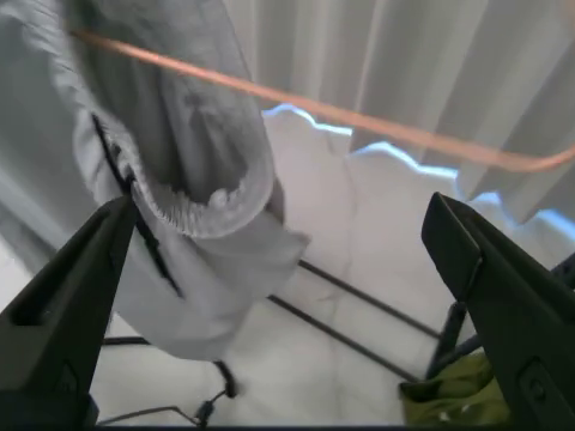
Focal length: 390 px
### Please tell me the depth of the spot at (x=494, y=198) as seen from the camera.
1.354 metres

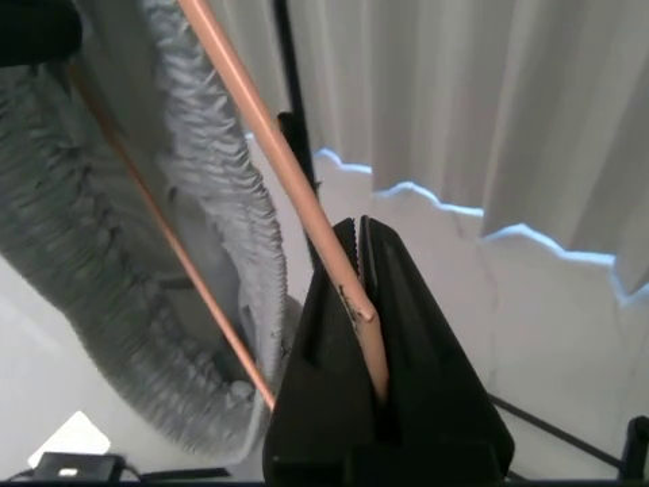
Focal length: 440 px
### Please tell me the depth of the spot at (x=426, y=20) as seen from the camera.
1.145 metres

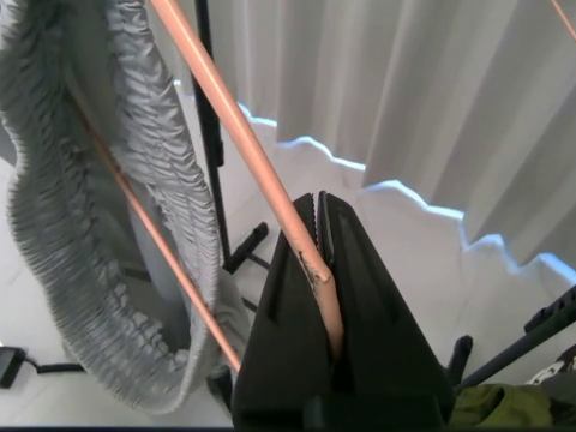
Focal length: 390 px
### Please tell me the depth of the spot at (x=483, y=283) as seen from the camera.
1.269 metres

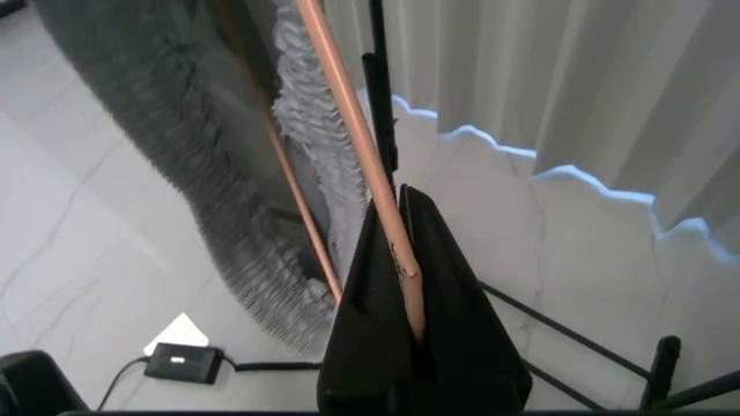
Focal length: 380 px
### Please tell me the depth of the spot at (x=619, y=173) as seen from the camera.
1.223 metres

